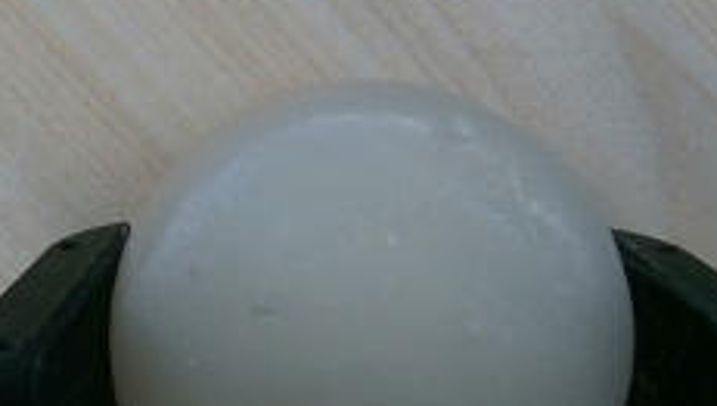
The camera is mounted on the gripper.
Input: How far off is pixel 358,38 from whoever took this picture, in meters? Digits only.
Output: 0.113
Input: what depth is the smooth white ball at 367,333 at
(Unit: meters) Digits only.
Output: 0.073
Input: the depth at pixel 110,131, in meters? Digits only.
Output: 0.109
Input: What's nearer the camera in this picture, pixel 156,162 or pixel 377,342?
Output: pixel 377,342
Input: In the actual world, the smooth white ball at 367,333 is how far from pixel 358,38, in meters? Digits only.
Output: 0.057
